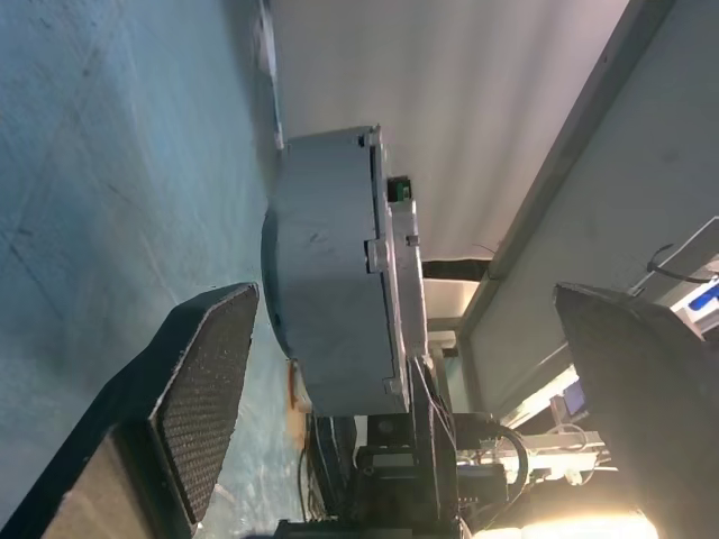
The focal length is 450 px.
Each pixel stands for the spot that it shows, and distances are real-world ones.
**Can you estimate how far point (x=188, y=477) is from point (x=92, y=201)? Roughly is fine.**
11 cm

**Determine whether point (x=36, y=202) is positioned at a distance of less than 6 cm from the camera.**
No

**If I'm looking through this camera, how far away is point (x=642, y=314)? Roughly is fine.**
7 cm

